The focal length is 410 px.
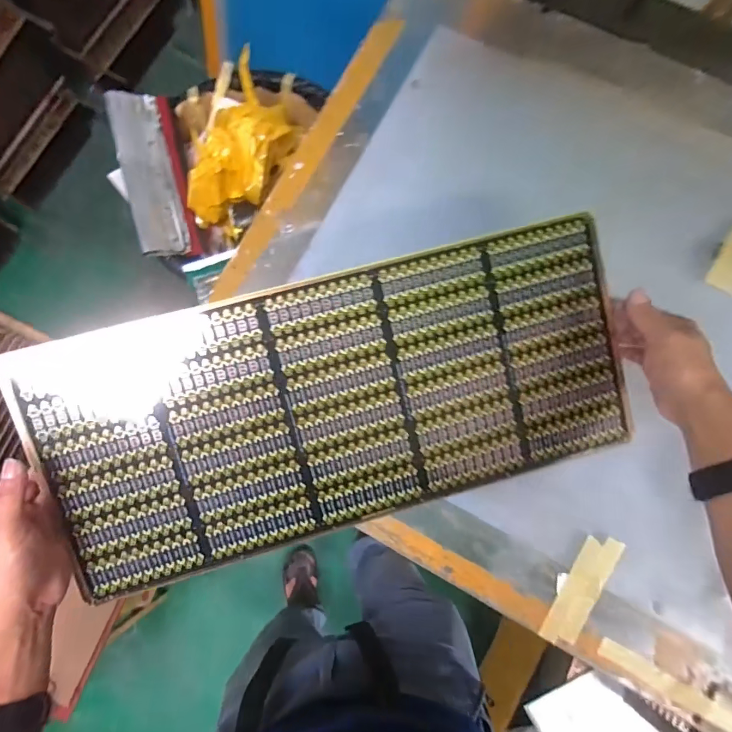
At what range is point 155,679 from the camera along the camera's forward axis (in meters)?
1.07

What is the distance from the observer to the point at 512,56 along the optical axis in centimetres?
63.2

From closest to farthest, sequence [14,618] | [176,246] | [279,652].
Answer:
[14,618] < [279,652] < [176,246]

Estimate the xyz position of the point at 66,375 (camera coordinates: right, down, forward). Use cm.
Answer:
(-28.3, 1.0, 35.4)

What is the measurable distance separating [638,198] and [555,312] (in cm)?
26.7

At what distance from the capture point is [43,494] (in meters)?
0.35

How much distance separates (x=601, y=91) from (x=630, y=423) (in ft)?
1.45

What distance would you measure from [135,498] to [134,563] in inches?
2.65

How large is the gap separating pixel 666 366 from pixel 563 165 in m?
0.38

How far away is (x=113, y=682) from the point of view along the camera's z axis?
41.11 inches

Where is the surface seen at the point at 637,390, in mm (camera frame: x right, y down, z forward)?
(299, 32, 496)

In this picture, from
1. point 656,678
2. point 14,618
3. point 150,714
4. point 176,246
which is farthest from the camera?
point 150,714

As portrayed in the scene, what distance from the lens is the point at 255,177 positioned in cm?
78.1

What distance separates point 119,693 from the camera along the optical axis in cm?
103.4

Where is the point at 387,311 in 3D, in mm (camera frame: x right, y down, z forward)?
(18, -52, 430)

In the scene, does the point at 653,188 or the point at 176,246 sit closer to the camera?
the point at 653,188

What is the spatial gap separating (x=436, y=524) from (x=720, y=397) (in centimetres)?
27.6

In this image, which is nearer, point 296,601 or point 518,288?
point 518,288

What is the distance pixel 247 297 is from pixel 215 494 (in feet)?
0.65

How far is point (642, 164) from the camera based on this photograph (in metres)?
0.60

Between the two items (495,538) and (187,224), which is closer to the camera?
(495,538)

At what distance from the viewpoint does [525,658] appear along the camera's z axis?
94.1 cm

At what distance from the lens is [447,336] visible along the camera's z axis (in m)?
0.45
